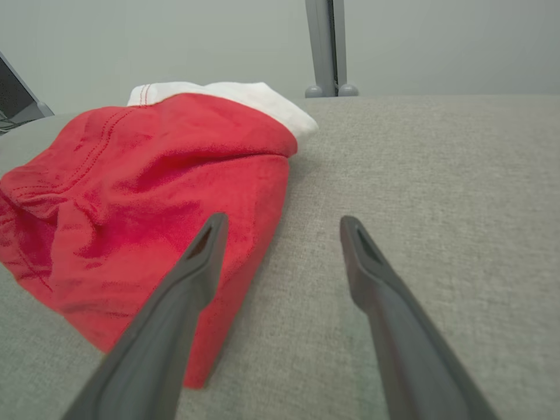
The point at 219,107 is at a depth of 0.16 meters.
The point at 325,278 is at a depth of 0.14 meters.
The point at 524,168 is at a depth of 0.16 meters.
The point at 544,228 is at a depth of 0.13 meters.
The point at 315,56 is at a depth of 0.54 meters.
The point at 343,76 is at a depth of 0.55 meters.
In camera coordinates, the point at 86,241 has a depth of 0.14 meters.
